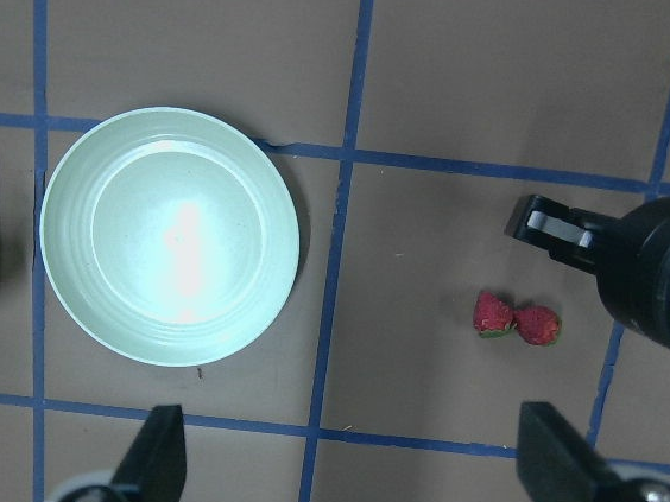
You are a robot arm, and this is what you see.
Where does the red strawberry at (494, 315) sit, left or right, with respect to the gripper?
right
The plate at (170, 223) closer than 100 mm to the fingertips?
No
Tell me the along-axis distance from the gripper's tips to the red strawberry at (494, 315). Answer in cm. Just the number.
27.2
